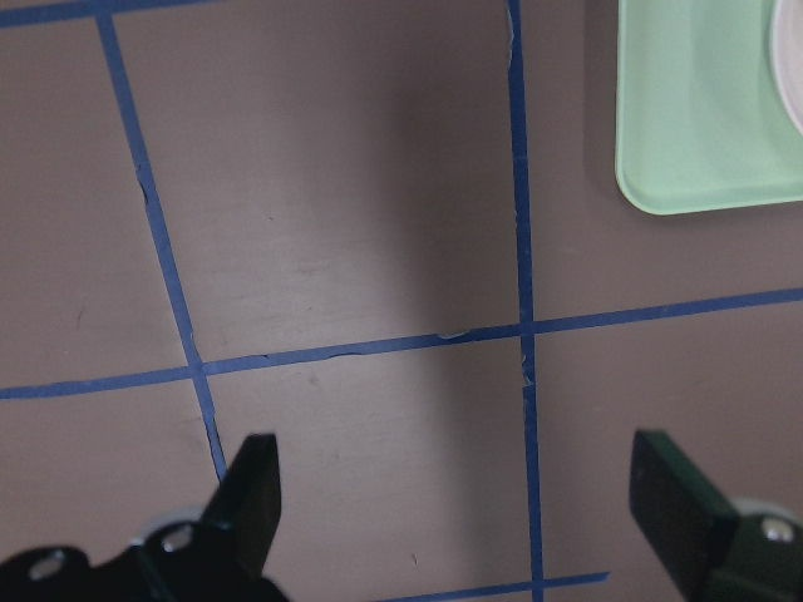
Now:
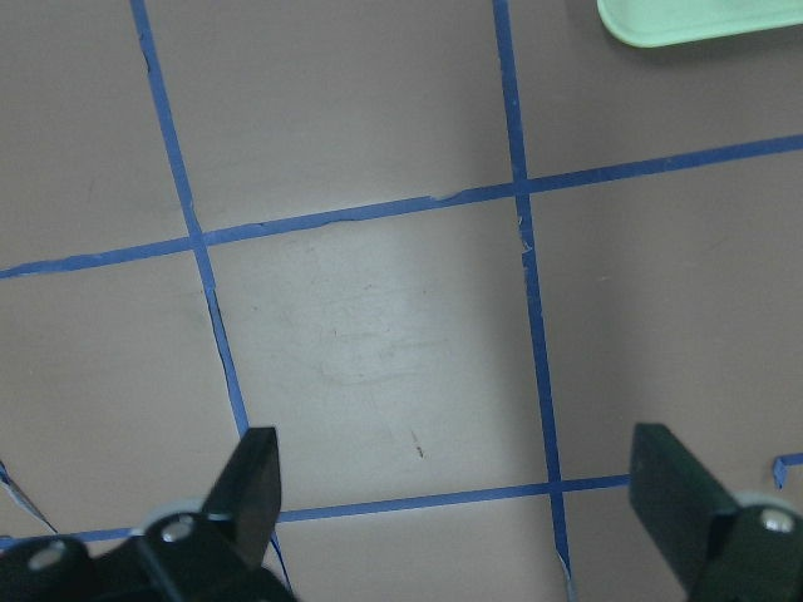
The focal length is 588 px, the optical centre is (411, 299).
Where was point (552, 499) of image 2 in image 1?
[533, 593]
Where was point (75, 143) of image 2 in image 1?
[62, 271]
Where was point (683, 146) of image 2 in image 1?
[678, 297]
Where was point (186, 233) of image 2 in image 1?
[185, 363]
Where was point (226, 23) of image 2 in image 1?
[234, 160]
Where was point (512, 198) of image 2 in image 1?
[517, 338]
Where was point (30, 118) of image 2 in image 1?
[9, 244]
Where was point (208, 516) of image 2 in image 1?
on the gripper
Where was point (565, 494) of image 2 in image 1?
[545, 590]
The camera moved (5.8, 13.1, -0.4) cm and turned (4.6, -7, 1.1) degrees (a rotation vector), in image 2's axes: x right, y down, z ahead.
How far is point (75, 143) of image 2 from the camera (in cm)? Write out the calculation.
In image 1: (62, 271)
Lens distortion: small
With the camera's turn undone = (62, 271) rotated by (-4.6, 7, -1.1) degrees = (153, 324)
Parallax in y = 324 - 143 = 181 px
Pixels from centre = 324 - 299 = 25 px
Depth = (focal length * move down - pixels from centre * move ahead) / parallax = (588 * 13.1 - 25 * (-0.4)) / 181 = (7702.8 - (-10)) / 181 = 7712.8 / 181 = 42.6 cm
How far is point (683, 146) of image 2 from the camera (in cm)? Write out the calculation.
In image 1: (678, 297)
Lens distortion: small
With the camera's turn undone = (678, 297) rotated by (-4.6, 7, -1.1) degrees = (772, 340)
Parallax in y = 340 - 146 = 194 px
Pixels from centre = 340 - 299 = 41 px
Depth = (focal length * move down - pixels from centre * move ahead) / parallax = (588 * 13.1 - 41 * (-0.4)) / 194 = (7702.8 - (-16.4)) / 194 = 7719.2 / 194 = 39.8 cm
